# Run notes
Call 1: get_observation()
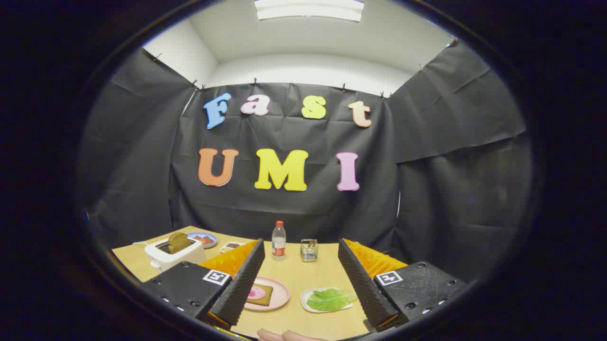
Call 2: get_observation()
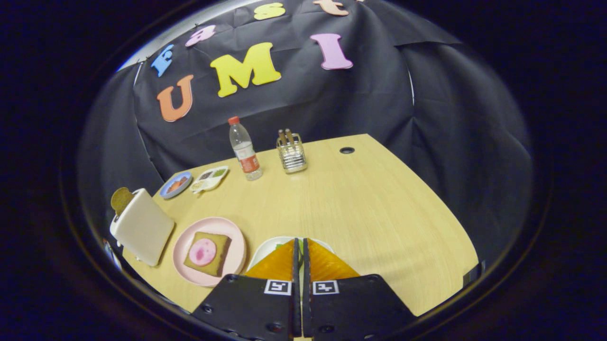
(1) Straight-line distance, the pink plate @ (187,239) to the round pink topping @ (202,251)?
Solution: 4.2 inches.
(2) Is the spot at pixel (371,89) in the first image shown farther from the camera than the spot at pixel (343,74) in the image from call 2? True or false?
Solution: True.
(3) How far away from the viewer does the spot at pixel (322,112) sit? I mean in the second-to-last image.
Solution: 42.9 inches.
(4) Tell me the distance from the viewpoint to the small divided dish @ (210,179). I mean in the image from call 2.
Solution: 20.5 inches.
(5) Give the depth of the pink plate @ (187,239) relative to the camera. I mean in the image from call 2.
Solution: 9.7 inches.
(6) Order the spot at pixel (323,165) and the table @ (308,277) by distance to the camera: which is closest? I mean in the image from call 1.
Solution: The table @ (308,277).
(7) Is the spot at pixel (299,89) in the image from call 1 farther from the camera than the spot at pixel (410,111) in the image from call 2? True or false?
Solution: True.
